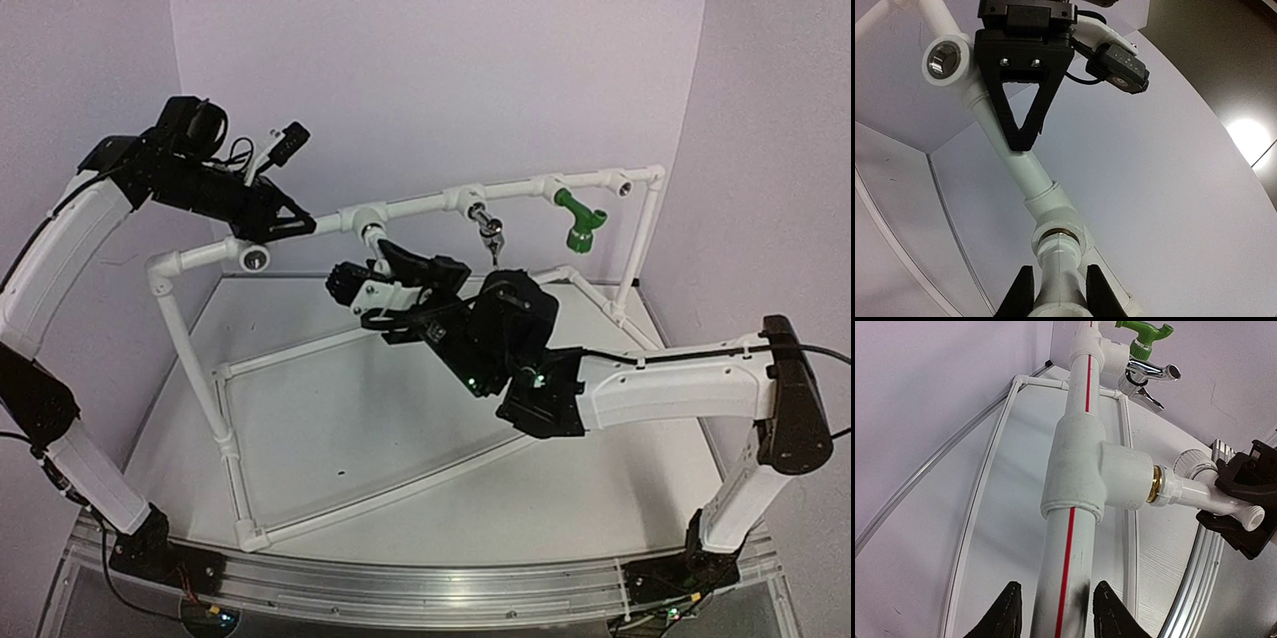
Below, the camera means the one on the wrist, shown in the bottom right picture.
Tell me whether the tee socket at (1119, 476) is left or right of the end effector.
right

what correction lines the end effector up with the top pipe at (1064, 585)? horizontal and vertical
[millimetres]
right by 2 mm; up by 7 mm

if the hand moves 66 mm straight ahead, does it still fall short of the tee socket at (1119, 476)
no

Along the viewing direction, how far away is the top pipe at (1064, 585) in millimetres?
88 mm

